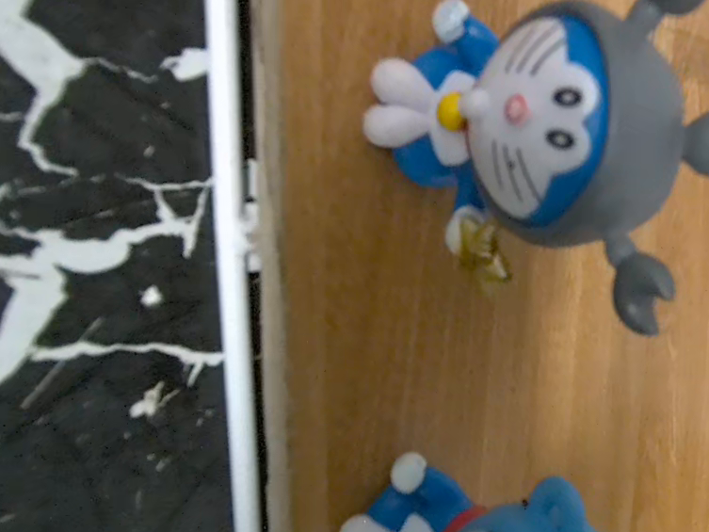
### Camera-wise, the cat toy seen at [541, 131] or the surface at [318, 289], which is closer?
cat toy seen at [541, 131]

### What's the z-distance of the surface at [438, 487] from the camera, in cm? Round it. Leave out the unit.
10

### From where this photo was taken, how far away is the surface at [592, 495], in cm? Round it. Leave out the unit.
15

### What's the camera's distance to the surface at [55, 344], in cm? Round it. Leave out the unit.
10

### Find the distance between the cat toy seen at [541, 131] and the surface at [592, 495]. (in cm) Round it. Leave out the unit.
11

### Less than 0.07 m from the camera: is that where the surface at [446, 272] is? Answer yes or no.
no

